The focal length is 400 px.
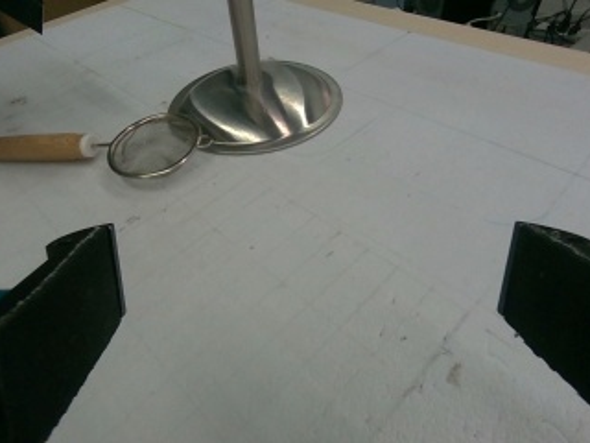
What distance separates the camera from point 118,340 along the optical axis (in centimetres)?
19.4

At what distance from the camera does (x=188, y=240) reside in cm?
23.8

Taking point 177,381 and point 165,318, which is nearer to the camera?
point 177,381

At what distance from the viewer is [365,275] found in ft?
0.70

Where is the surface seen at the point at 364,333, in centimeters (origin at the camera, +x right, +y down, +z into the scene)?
(3.2, 5.3, 19.3)

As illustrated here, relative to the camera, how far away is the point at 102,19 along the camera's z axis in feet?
1.69

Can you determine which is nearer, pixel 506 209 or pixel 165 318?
pixel 165 318

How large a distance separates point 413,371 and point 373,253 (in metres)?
0.07

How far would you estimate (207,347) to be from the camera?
19.0cm

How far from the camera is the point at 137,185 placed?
0.909 feet

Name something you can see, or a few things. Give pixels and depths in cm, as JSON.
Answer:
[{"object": "strainer", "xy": [152, 144], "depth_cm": 31.0}]

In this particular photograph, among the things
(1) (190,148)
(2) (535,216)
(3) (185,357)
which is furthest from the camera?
(1) (190,148)

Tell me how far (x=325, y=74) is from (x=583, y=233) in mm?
233

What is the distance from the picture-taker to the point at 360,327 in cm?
19.4

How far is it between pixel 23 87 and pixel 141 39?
14.1 cm

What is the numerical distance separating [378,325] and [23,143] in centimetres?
28.9

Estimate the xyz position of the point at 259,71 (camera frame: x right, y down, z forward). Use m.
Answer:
(-0.030, -0.124, 0.330)

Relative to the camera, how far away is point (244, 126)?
30.9 centimetres
